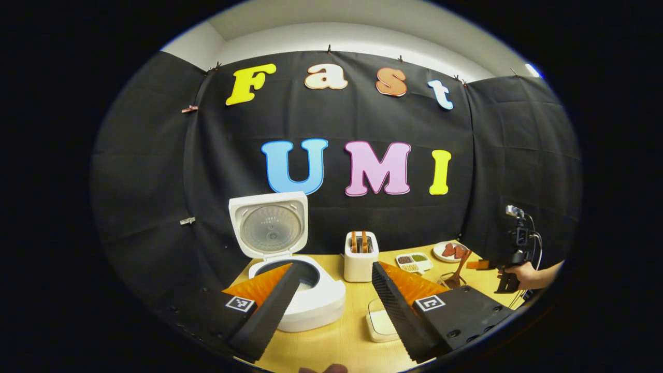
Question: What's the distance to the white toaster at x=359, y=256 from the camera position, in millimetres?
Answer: Depth: 547 millimetres.

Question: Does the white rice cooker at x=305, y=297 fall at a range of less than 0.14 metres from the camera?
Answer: No

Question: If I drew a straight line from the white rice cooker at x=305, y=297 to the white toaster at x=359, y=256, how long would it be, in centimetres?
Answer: Somewhere around 28.9 centimetres.

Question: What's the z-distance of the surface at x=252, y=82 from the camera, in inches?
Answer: Its depth is about 25.6 inches.

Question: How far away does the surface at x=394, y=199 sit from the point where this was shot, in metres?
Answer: Maybe 0.838 metres.

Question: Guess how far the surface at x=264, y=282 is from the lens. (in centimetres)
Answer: 9.9 centimetres or so.

